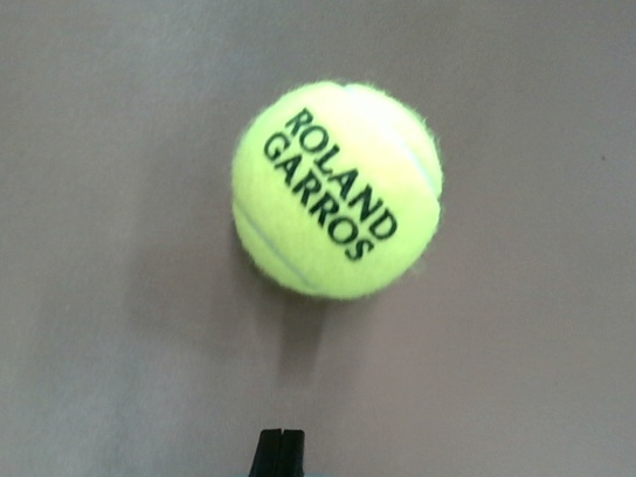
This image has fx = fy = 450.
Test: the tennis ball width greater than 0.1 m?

No

